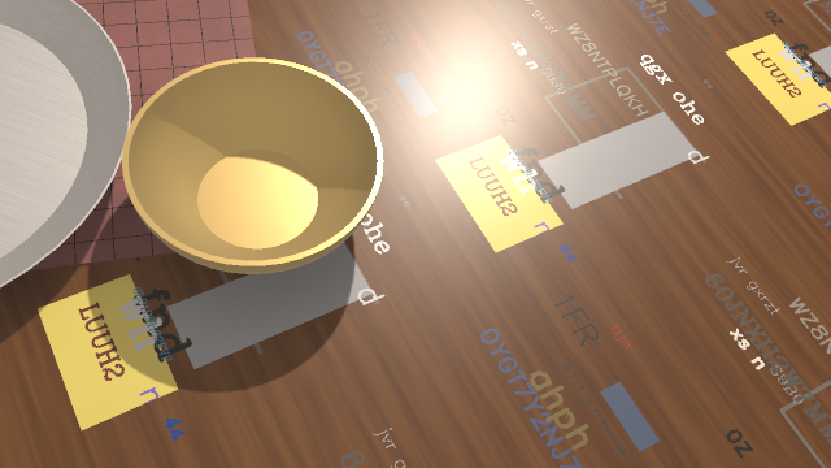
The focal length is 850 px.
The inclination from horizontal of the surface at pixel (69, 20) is 37°.
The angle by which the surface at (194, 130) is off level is 45°.
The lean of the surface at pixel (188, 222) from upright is 53°.
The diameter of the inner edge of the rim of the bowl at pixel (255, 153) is 0.125 metres.
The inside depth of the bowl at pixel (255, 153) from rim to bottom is 0.040 metres.
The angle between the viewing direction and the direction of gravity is 32°.
